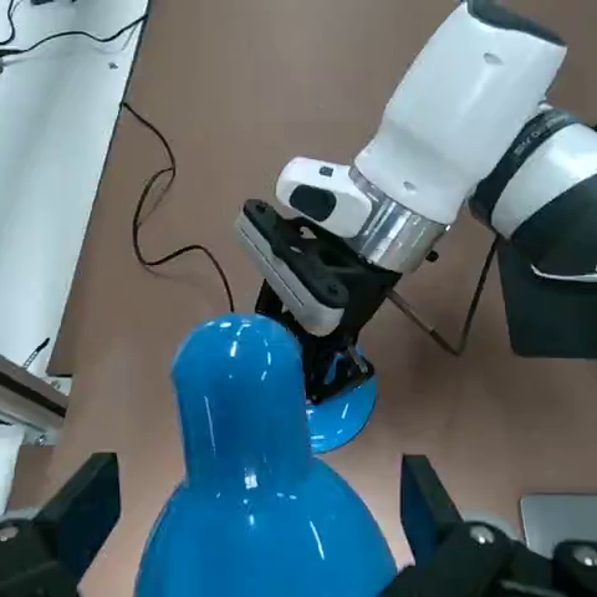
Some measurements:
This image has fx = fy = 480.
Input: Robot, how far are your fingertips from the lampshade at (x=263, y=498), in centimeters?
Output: 1.4
